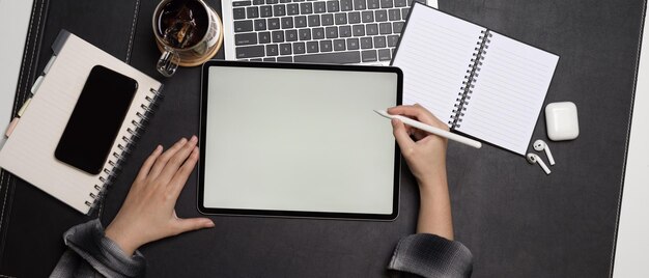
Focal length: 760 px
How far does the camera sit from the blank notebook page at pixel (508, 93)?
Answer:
Depth: 109.3 cm.
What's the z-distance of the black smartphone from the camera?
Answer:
108.0 cm.
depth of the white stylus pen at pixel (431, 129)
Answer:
104.9 cm, roughly.
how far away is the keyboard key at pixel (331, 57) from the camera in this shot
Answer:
Close to 109.6 cm.
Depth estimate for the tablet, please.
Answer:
109.0 cm, roughly.
